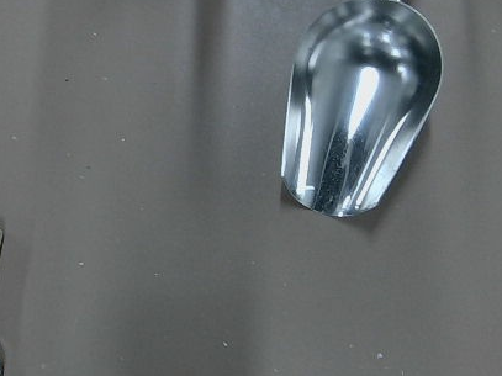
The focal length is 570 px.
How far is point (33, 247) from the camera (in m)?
0.421
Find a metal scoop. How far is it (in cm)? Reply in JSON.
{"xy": [362, 122], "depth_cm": 38.8}
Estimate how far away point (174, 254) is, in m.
0.409
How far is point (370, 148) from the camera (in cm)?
38.5
